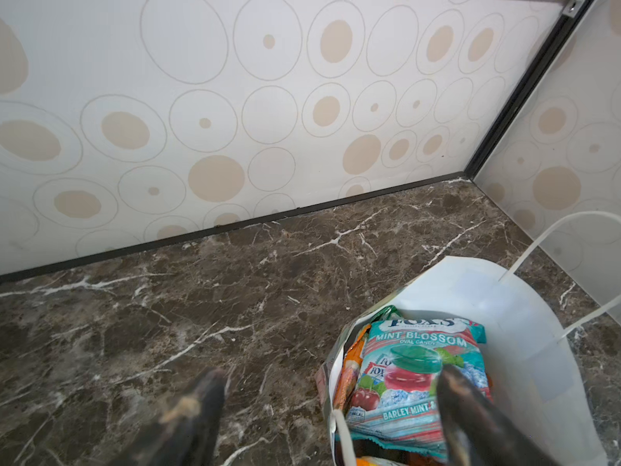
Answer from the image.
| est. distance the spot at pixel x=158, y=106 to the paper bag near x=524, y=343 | 542 millimeters |
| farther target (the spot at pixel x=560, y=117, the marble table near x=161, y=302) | the spot at pixel x=560, y=117 |
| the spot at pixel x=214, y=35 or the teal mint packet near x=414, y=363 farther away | the spot at pixel x=214, y=35 |
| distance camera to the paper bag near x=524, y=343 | 241 millimeters |
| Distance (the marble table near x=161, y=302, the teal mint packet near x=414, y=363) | 428 millimeters |
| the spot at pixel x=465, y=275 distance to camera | 249 millimeters |
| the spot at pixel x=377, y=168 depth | 677 millimeters |
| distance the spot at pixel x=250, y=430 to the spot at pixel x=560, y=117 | 893 millimeters |
